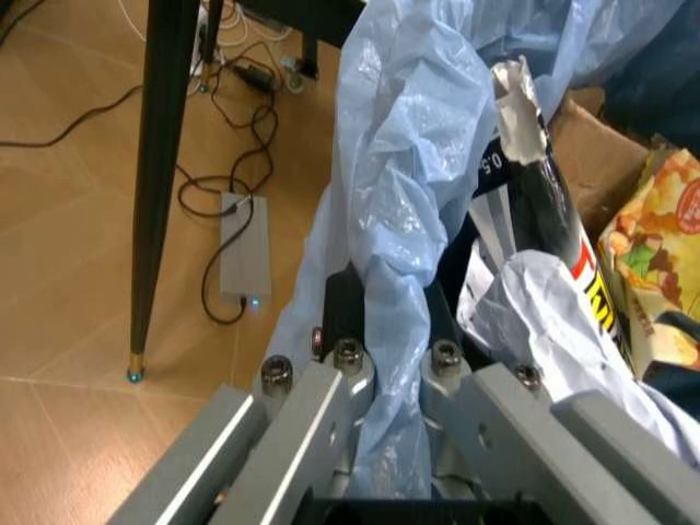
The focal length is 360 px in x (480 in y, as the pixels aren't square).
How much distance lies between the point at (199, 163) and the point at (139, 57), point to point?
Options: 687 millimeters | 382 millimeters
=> 382 millimeters
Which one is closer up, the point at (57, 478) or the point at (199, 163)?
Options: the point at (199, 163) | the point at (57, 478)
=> the point at (57, 478)
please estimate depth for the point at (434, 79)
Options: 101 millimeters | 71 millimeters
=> 101 millimeters
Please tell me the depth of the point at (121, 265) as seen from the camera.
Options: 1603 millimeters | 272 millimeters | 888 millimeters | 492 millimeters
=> 888 millimeters
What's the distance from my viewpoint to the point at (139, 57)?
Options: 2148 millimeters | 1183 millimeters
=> 1183 millimeters
